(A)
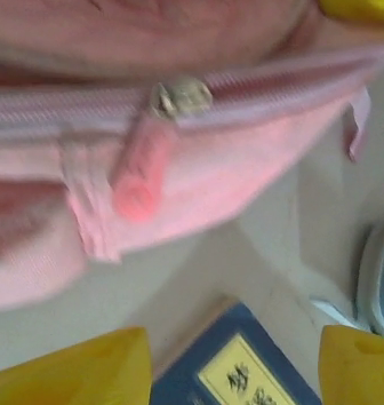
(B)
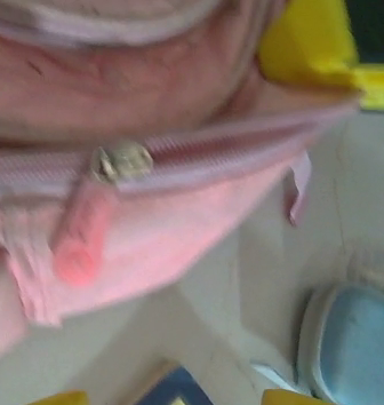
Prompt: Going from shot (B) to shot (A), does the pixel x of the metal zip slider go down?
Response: no

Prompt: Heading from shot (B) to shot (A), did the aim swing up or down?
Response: down

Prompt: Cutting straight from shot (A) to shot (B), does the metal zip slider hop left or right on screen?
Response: left

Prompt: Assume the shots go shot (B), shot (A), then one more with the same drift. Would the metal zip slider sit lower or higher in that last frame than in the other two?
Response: higher

